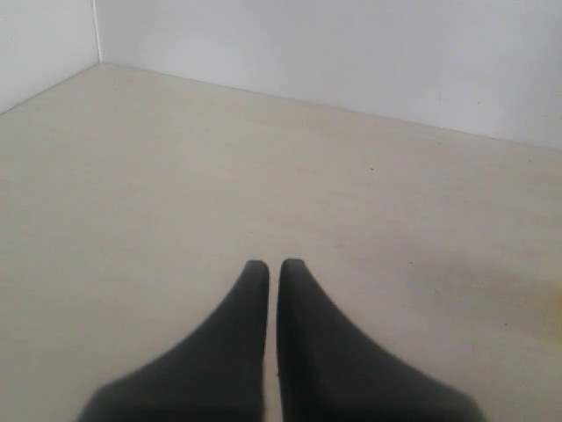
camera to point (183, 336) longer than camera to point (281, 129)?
no
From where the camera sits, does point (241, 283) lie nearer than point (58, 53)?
yes
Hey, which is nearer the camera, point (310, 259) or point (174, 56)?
point (310, 259)
